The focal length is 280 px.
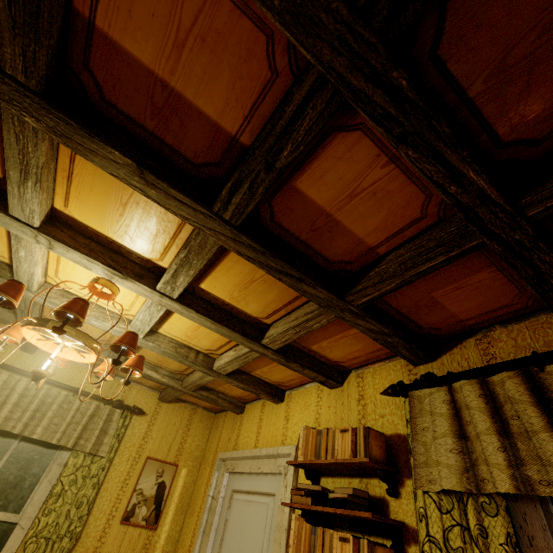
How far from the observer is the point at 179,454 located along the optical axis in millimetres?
3674

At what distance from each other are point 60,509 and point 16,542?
0.35 metres

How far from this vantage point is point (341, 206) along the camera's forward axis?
50.1 inches

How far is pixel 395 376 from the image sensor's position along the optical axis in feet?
6.76

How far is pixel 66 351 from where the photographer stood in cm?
196

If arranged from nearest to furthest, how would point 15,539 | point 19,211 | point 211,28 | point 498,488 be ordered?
point 211,28
point 498,488
point 19,211
point 15,539

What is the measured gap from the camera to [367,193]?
1.21 metres

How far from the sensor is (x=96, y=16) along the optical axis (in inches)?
35.8

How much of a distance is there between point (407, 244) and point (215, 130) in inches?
40.0

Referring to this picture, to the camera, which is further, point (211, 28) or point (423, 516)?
point (423, 516)

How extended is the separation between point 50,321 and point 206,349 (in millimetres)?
1281

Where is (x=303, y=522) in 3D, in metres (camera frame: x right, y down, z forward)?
(0.18, 1.59, 1.79)

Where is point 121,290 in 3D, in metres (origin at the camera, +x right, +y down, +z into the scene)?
(-1.19, 0.11, 2.12)

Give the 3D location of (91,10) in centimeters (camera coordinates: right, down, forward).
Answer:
(-60, -86, 90)

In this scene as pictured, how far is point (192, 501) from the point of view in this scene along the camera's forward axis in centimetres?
346

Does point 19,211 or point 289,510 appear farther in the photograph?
point 289,510

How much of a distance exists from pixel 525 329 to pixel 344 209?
1.27 meters

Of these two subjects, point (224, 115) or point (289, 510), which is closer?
point (224, 115)

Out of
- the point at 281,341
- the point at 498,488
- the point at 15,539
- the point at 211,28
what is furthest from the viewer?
the point at 15,539

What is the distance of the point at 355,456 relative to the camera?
1.73 metres

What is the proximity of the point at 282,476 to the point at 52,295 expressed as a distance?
96.9 inches

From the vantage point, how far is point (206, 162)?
1.22m

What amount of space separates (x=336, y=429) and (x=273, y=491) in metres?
1.14
